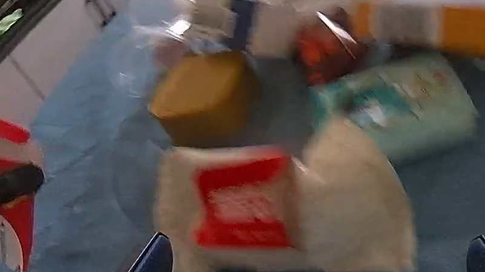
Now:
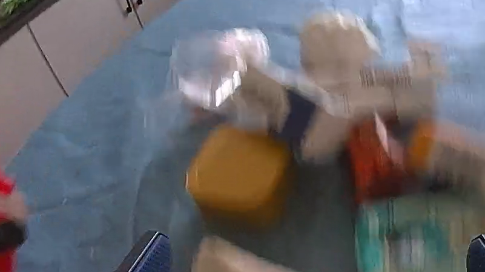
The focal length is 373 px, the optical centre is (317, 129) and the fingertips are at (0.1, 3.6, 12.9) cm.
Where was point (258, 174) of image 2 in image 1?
[215, 83]
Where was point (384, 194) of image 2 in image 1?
[337, 75]
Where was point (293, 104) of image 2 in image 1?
[237, 11]
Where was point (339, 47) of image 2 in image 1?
out of view
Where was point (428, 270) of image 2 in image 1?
[388, 125]
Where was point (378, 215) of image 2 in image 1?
[331, 90]
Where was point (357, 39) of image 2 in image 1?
out of view
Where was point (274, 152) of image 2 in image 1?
[229, 62]
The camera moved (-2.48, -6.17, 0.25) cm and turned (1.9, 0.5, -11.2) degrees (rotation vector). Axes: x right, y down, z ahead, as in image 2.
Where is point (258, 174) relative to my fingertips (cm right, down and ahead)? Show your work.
Match in image 1: (215, 83)
Lens distortion: small
With the camera's turn undone = (215, 83) rotated by (-1.9, -0.5, 11.2) degrees = (222, 76)
Disparity in y = 76 − 174 = -98 px
Pixels from centre = 76 − 129 = -53 px
Depth = (focal length × move down − pixels from centre × move ahead) ÷ disparity = (373 × (-6.17) − (-53) × 0.25) ÷ (-98) = (-2301.41 − (-13.25)) ÷ (-98) = -2288.16 ÷ (-98) = 23.3 cm
Right of the camera = (x − centre x) × depth ÷ focal length = (258 − 317) × 23.3 ÷ 373 = -3.7 cm
Down from the camera = (y − centre y) × depth ÷ focal length = (174 − 129) × 23.3 ÷ 373 = 2.8 cm
From the fingertips = (right, down, depth) − fingertips = (-3.7, 2.8, 23.3) − (0.1, 3.6, 12.9) = (-3.8, -0.8, 10.4) cm
Between the fingers? no
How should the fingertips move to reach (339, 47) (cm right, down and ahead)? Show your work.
Match in image 1: out of view, so can't triangulate
Depth ≈ 30.6 cm
Right of the camera ≈ 1.8 cm
Down from the camera ≈ -6.9 cm
From the fingertips = (right, down, depth) − fingertips = (1.8, -6.9, 30.6) − (0.1, 3.6, 12.9) = (1.7, -10.5, 17.7) cm
Between the fingers? no
